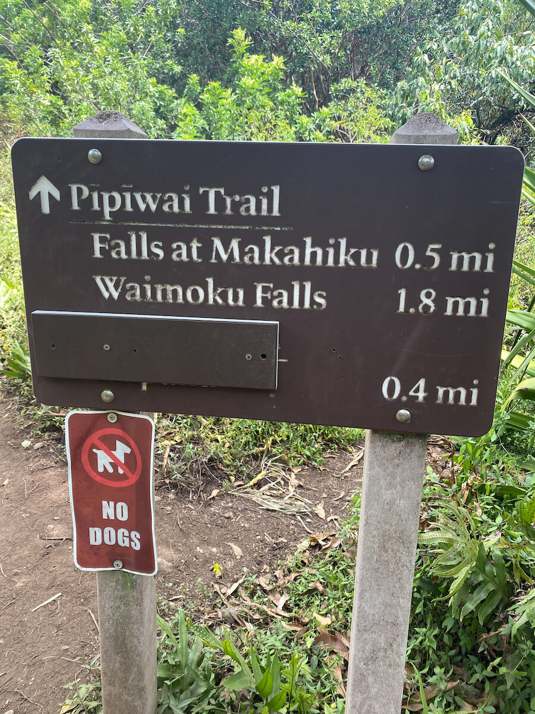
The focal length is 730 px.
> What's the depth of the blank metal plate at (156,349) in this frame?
approx. 40.1 inches
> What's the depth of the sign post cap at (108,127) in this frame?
approx. 39.7 inches
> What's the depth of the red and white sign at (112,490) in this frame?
approx. 44.9 inches
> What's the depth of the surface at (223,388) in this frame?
approx. 40.3 inches
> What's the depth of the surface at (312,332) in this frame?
approx. 38.8 inches
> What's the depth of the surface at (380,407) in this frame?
approx. 38.8 inches
